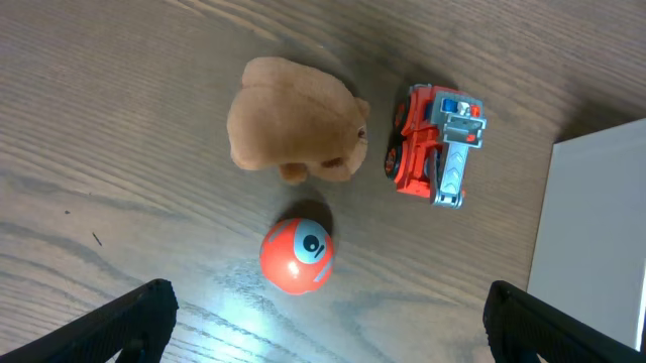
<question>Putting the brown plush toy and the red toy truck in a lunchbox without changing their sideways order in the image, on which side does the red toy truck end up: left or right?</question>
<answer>right</answer>
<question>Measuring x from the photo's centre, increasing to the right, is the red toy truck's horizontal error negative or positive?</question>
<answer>positive</answer>
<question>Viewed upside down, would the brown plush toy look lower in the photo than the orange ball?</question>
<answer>yes</answer>
